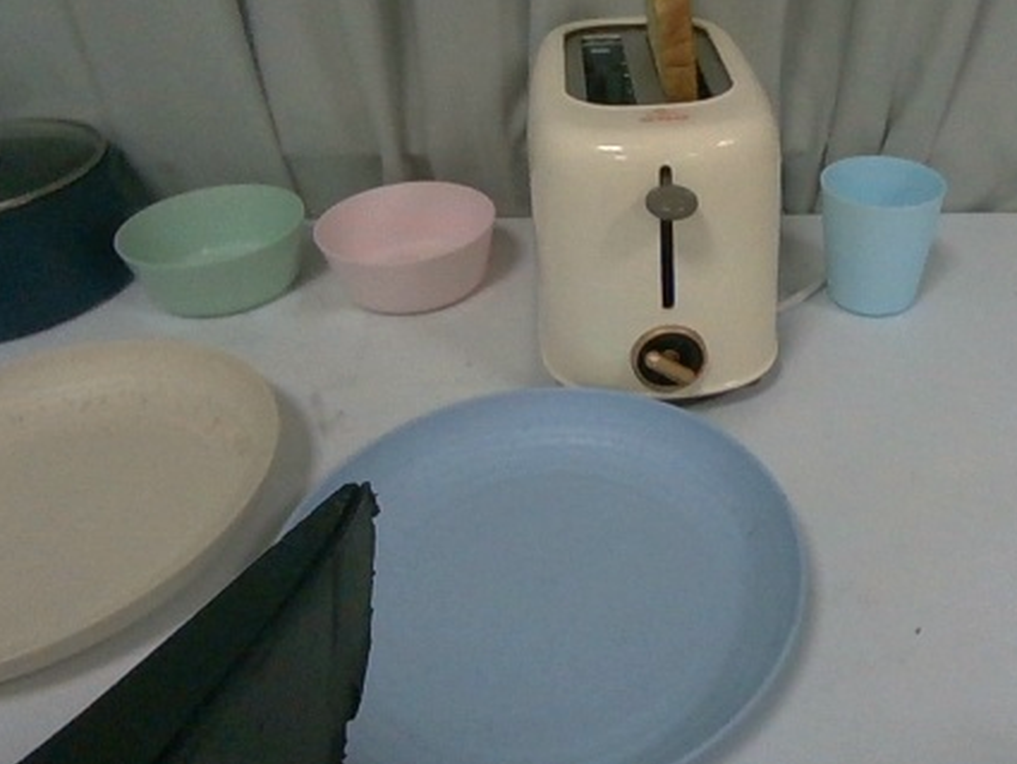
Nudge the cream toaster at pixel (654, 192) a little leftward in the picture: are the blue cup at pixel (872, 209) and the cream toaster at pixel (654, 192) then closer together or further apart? further apart
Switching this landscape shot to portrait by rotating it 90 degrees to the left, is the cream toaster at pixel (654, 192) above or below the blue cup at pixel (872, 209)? below
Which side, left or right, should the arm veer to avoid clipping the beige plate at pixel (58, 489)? right
